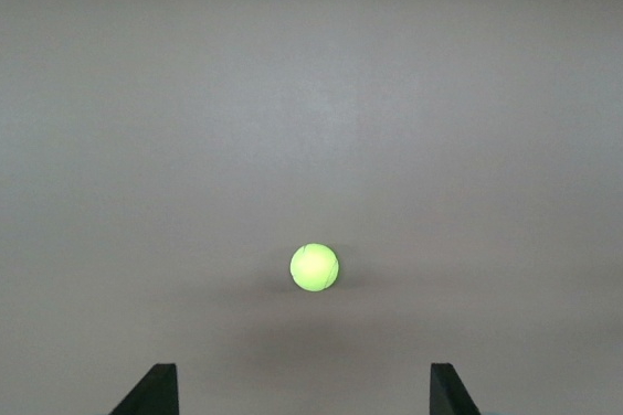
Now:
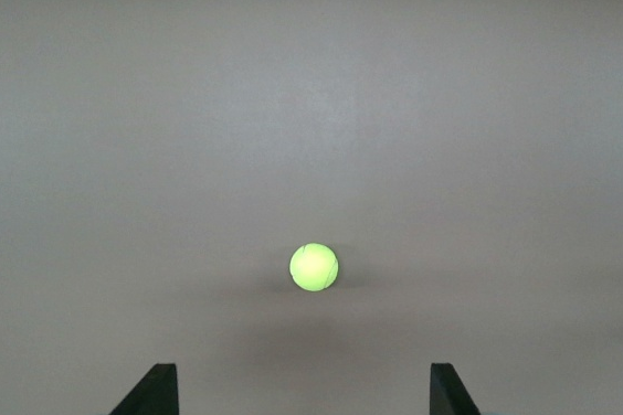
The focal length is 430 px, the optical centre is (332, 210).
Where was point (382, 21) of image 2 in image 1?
[383, 22]
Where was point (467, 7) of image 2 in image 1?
[468, 7]
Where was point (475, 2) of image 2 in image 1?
[476, 3]
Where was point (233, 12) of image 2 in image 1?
[234, 13]
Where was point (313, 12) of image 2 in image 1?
[314, 13]
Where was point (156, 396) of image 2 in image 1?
on the gripper
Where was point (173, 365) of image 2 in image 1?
on the gripper
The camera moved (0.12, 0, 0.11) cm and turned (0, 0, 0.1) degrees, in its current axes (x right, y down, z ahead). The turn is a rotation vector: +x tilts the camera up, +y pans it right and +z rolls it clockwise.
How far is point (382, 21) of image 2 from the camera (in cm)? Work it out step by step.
Match in image 1: (383, 22)
Lens distortion: small
Corrected for the turn = (383, 22) rotated by (0, 0, -0.1) degrees = (383, 22)
Shift in x = 383 − 382 = 1 px, too small to triangulate
Depth by eye ≈ 55.0 cm
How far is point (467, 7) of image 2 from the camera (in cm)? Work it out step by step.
Match in image 1: (468, 7)
Lens distortion: small
Corrected for the turn = (468, 7) rotated by (0, 0, -0.1) degrees = (468, 7)
Shift in x = 468 − 467 = 1 px, too small to triangulate
Depth by eye ≈ 54.7 cm
